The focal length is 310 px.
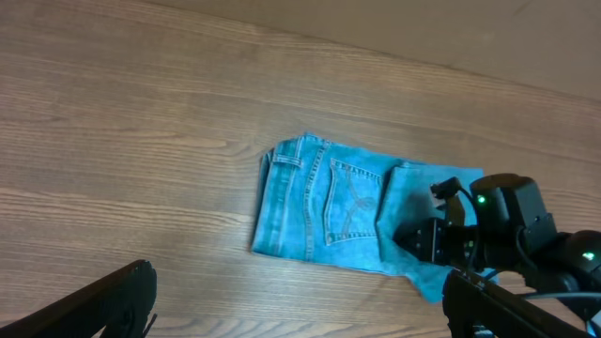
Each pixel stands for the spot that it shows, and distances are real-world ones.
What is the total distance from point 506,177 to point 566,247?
97 mm

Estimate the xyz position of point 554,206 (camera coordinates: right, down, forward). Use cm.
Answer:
(55.3, 8.0, 66.0)

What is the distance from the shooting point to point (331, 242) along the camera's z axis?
0.515 meters

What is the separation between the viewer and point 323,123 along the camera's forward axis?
58.7 cm

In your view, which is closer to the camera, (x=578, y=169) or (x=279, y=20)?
(x=279, y=20)

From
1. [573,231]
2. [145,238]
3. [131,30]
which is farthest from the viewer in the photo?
[573,231]

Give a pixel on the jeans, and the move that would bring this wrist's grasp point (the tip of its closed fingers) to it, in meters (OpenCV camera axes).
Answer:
(323, 207), offset (0.038, 0.030, 0.430)

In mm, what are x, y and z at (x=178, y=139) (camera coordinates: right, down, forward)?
(-209, -52, 518)

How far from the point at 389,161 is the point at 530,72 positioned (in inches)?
16.42

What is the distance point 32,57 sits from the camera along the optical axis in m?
0.501

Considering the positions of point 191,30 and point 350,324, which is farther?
point 191,30

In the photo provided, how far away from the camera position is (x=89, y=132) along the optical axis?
0.490 metres

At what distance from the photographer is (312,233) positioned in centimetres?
50.9

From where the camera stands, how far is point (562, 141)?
2.346ft

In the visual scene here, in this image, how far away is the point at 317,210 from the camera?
1.709 feet

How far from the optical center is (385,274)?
536 millimetres

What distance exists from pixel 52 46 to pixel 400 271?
71.6 centimetres

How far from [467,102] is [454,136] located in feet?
0.319
